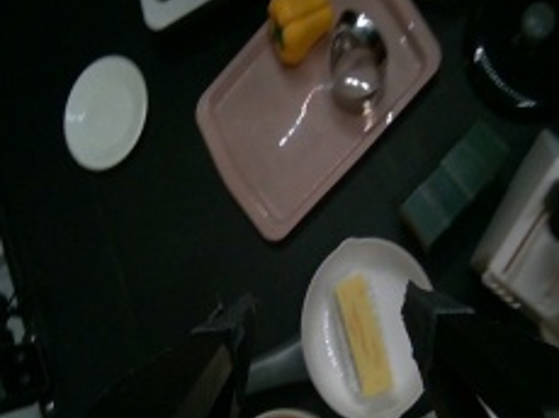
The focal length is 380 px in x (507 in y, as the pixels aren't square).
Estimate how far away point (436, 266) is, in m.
0.347
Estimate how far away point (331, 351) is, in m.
0.335
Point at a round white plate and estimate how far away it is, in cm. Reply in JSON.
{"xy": [105, 113], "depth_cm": 44.2}
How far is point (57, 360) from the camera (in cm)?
40.5
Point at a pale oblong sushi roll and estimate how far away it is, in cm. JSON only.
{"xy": [368, 343], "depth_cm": 32.1}
